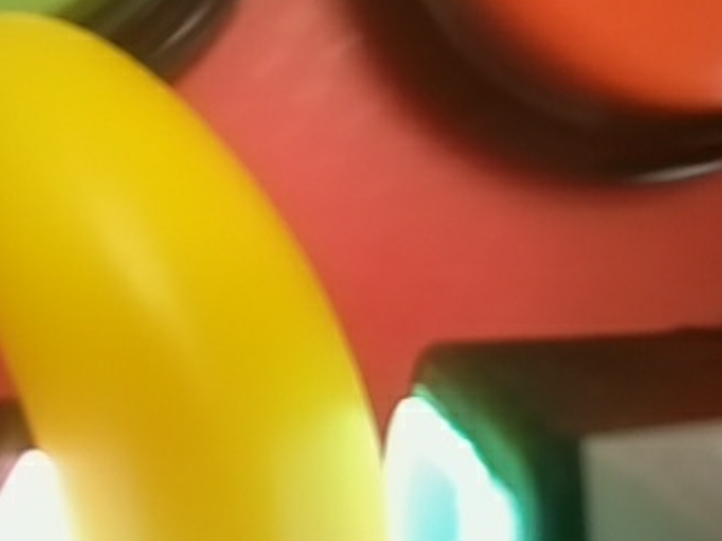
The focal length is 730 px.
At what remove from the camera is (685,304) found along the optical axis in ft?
0.410

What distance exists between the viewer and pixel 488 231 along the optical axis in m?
0.118

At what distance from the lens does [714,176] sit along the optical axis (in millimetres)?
122

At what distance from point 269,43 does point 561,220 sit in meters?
0.053

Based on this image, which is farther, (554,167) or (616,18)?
(554,167)

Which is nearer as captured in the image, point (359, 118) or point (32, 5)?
point (32, 5)

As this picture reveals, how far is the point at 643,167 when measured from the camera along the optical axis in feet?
0.379

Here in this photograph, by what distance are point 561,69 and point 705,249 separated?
52 mm

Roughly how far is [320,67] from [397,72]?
0.47 inches

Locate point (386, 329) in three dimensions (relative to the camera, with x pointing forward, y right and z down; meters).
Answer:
(0.117, 0.004, 0.009)

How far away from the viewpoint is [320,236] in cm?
11.4

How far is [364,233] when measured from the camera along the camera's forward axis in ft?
0.376

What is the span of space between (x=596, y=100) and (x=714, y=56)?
0.013 meters

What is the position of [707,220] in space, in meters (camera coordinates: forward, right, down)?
(0.123, 0.055, -0.008)

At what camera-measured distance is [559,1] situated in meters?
0.081

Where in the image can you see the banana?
(156, 382)

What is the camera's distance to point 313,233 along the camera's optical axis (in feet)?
0.372
